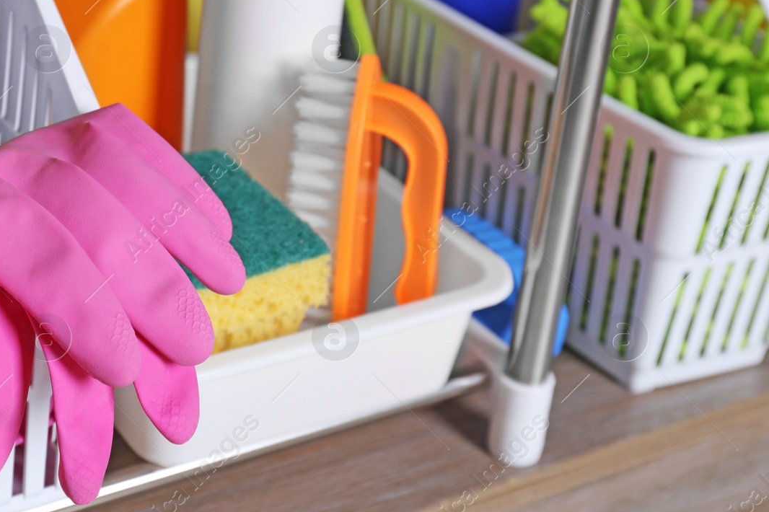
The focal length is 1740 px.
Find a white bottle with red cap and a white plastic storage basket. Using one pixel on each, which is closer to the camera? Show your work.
White bottle with red cap: pixel (268, 3), depth ~ 89.6 cm
White plastic storage basket: pixel (334, 355), depth ~ 81.1 cm
Depths: 81.1 < 89.6
Closer: white plastic storage basket
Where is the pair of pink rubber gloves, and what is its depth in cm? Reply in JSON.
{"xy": [50, 288], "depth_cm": 68.4}
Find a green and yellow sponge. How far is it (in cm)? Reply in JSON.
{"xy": [264, 257], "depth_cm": 79.8}
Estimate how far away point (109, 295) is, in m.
0.690
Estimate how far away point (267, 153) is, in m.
0.910
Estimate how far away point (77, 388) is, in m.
0.713
